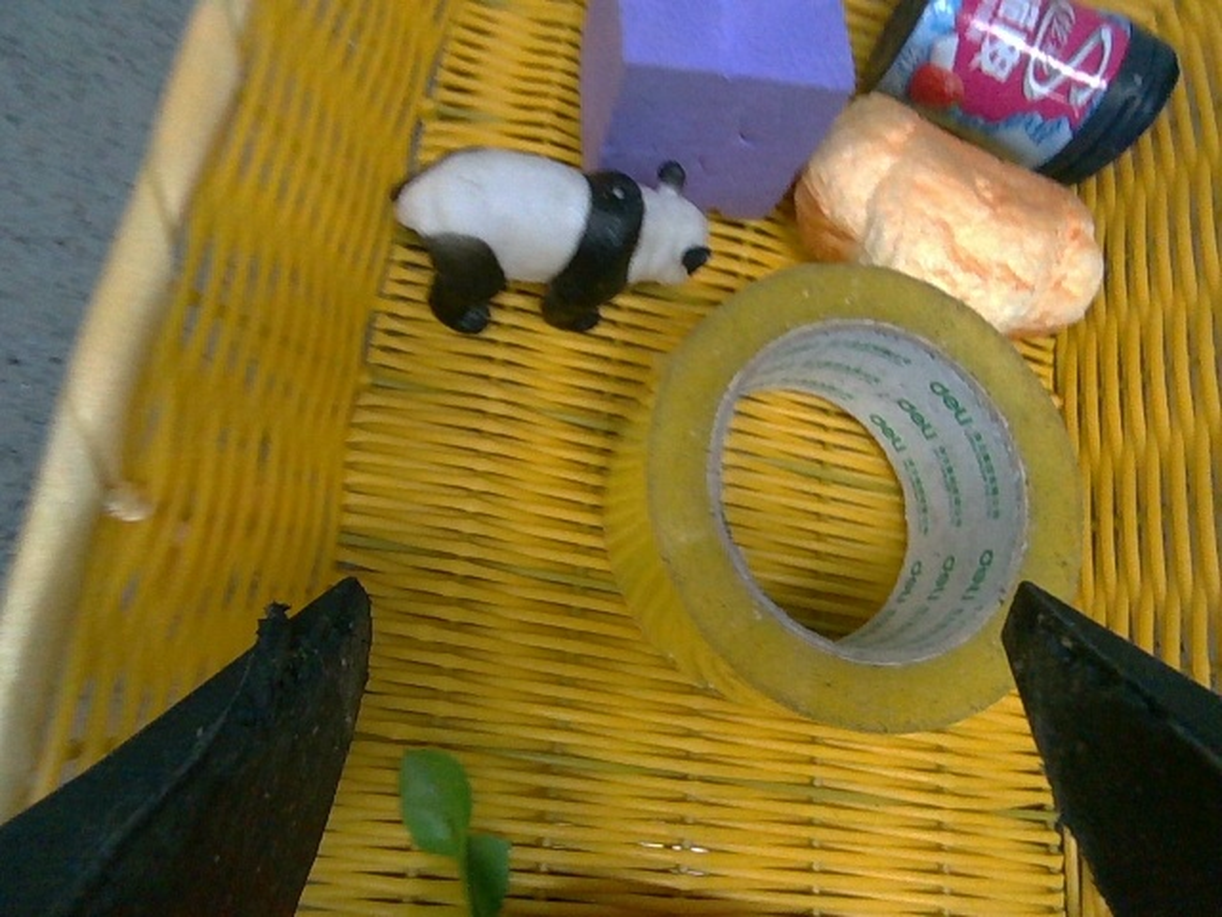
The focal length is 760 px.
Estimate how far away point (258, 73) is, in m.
0.161
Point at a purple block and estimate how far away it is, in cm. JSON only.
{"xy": [715, 88], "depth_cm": 17.9}
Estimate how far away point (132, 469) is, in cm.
13.3
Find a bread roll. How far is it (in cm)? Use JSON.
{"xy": [957, 222], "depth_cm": 19.7}
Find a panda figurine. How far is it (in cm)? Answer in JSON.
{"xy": [552, 230], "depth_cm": 18.1}
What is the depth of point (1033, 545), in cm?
18.0
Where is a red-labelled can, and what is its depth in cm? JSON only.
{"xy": [1032, 65], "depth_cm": 22.3}
